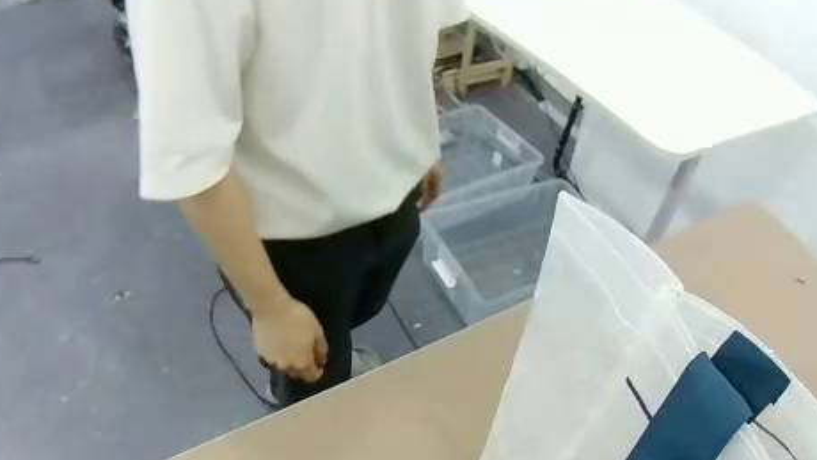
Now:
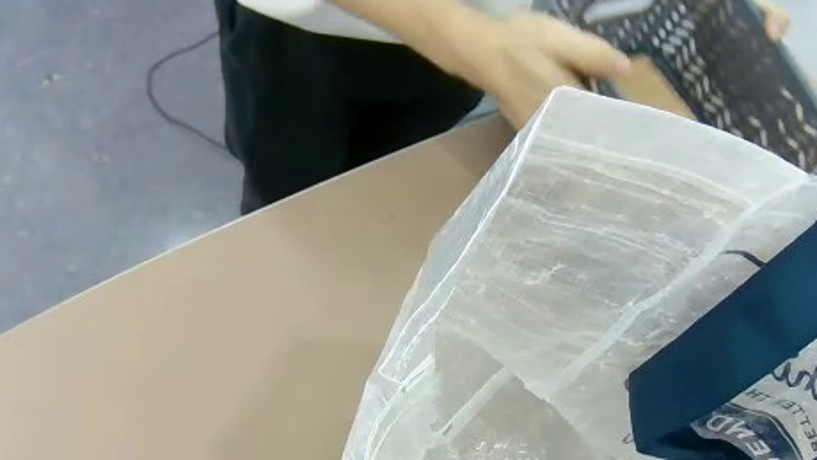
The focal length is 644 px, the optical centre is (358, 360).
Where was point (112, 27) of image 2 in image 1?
[178, 250]
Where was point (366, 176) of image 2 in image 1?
[398, 369]
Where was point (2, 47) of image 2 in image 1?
[76, 261]
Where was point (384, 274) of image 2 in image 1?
[414, 446]
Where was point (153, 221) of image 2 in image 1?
[217, 430]
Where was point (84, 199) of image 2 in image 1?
[153, 408]
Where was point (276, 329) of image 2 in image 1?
out of view
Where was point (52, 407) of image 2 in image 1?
out of view
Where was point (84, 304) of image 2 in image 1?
out of view
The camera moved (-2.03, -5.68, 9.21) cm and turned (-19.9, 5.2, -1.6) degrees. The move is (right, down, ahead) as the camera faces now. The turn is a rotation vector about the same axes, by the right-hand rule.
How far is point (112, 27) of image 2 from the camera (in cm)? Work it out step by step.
Same point in image 1: (178, 250)
Lens distortion: too large to triangulate
Depth ≈ 150.3 cm
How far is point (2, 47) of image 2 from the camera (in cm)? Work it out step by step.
Same point in image 1: (76, 261)
Lens distortion: too large to triangulate
Depth ≈ 144.7 cm
